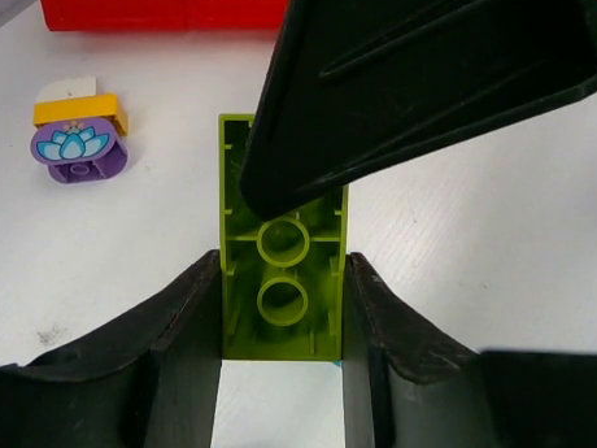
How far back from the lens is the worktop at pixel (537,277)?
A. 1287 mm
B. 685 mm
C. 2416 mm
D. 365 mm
D
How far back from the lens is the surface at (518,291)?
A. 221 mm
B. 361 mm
B
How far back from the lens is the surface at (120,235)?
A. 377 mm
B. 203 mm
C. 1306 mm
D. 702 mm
A
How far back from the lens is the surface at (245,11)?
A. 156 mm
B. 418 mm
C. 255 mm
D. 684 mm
B
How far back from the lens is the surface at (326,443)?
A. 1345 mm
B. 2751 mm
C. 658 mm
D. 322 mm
D
